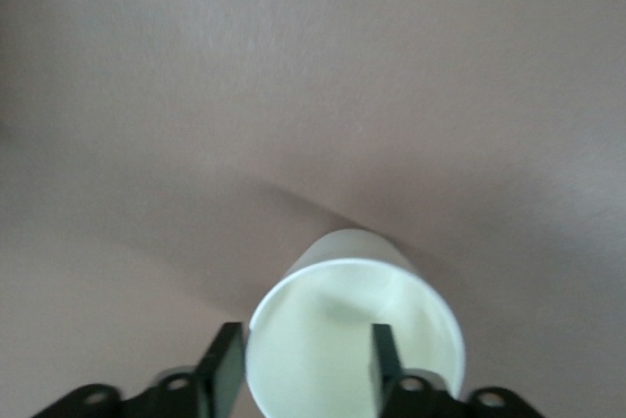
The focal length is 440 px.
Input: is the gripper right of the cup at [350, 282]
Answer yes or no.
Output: No.
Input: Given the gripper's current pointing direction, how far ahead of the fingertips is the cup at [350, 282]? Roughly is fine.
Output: Approximately 3 inches.
